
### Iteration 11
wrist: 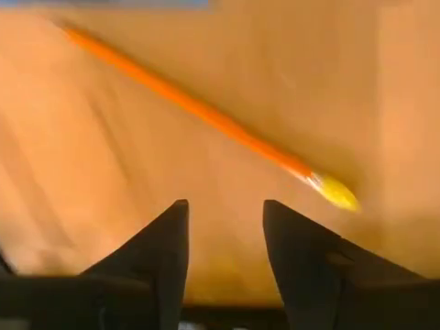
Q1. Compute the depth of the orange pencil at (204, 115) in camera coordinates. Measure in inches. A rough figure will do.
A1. About 6 inches


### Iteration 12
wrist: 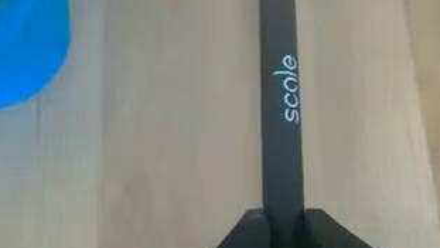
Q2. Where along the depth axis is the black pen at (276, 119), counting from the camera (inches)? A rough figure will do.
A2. About 4 inches

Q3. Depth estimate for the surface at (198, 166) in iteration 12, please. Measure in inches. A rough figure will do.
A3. About 5 inches

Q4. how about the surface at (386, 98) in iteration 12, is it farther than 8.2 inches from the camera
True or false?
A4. False


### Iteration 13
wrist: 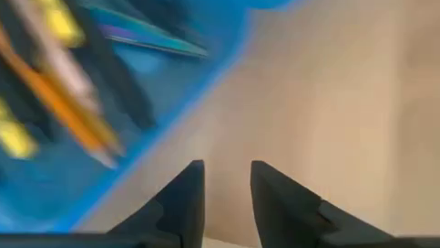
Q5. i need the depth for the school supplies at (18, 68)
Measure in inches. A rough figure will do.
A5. About 4 inches

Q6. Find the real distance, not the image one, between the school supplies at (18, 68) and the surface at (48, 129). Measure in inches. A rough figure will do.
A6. About 1 inch


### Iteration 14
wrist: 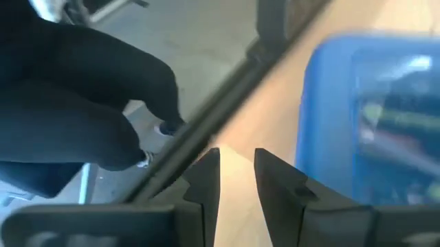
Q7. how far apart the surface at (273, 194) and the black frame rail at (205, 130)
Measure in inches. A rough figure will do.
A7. About 4 inches

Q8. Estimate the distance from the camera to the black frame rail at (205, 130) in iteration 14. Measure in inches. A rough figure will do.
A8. About 6 inches

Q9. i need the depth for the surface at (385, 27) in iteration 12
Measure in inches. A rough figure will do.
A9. About 5 inches

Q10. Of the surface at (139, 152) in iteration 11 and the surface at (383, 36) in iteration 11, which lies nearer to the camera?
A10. The surface at (383, 36) in iteration 11

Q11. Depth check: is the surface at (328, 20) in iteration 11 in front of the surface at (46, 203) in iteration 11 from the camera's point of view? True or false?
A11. True

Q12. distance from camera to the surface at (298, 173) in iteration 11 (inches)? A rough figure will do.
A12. About 7 inches

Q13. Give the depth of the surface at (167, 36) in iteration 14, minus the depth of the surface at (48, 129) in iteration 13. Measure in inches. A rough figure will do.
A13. 47 inches

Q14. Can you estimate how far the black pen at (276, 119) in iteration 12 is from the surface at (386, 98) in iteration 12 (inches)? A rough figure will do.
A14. About 2 inches

